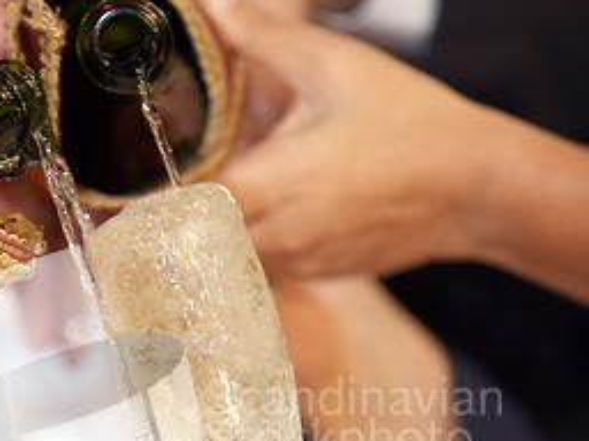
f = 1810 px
Q: Which is closer to where the photo was taken from, the surface at (162, 295) or the surface at (373, 161)?
A: surface at (162, 295)
Q: Distance between the bottle mouth at (125, 42) and the surface at (373, 161) please
In inches, please. Leave out the unit.
A: 7.0
Q: How far back from the lens is the bottle mouth at (125, 42)? In inches, please. Leave out the unit.
A: 20.0
Q: what is distance of the surface at (90, 136) to the camera
In inches, please. Leave out the unit.
A: 20.8
Q: Estimate the camera's range to the surface at (120, 102). In inches, please. Leave out the unit.
A: 20.8
Q: what's the real distance the surface at (162, 295) to the surface at (120, 102)
In inches, please. Leave out the unit.
A: 3.3
